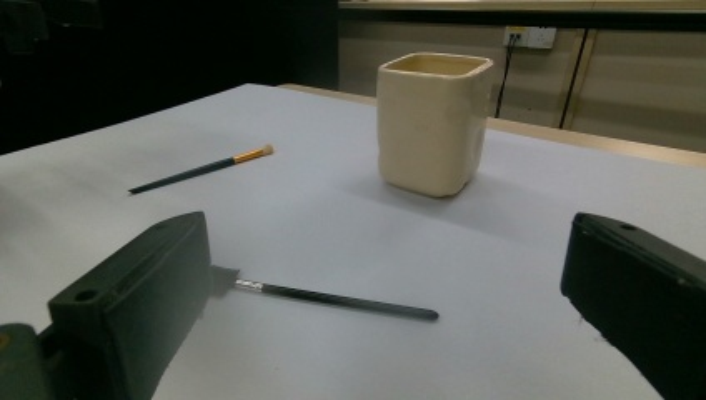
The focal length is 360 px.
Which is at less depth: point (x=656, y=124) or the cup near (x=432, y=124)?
cup near (x=432, y=124)
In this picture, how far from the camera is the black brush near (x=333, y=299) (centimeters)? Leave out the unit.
23.5
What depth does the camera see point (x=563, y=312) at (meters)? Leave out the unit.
0.218
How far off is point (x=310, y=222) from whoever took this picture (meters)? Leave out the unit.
0.310
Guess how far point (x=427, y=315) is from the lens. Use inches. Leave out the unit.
8.7
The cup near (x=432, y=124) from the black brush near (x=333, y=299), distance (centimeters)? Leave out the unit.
15.7
